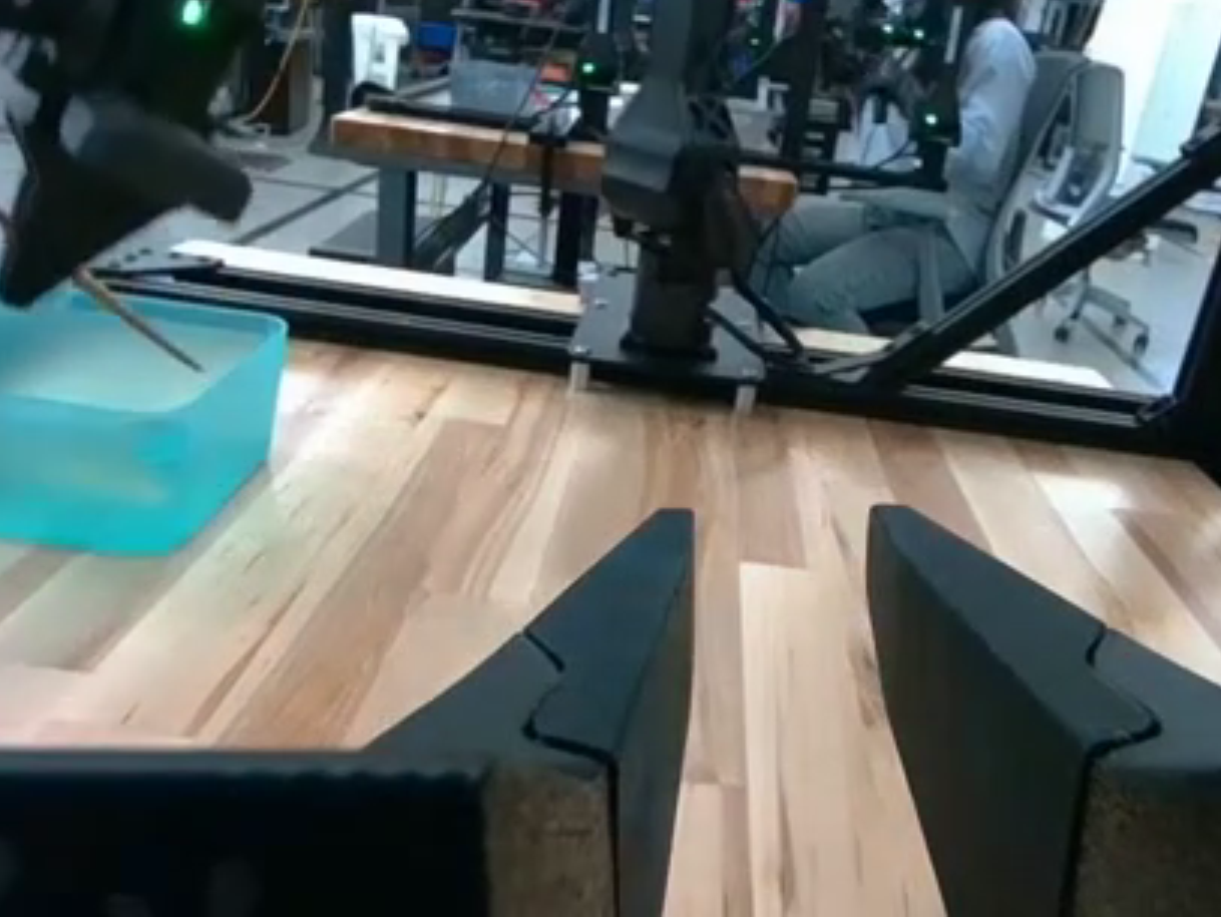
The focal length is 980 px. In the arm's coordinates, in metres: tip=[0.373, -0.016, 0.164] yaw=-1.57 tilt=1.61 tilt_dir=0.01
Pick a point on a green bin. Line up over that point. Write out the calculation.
Green bin: pixel (10, 407)
Where the gripper would land: below the picture
Offset right in the picture: about -0.260 m
Offset up in the picture: about 0.244 m
Picture right, in the arm's axes = (cos(yaw), sin(yaw)) = (cos(-1.57), sin(-1.57)) = (0.001, -1.000)
Picture up, in the arm's axes = (-sin(yaw), cos(yaw)) = (1.000, 0.001)
Move = offset right * picture right + offset up * picture up = -0.260 * (0.001, -1.000) + 0.244 * (1.000, 0.001) = (0.244, 0.260) m
Goal = tip + move = (0.373, -0.016) + (0.244, 0.260) = (0.617, 0.244) m
Length of the move = sqrt(0.244^2 + 0.260^2) = 0.357 m
Lined up before moving (within 0.02 m)? 0.357 >= 0.02, so no
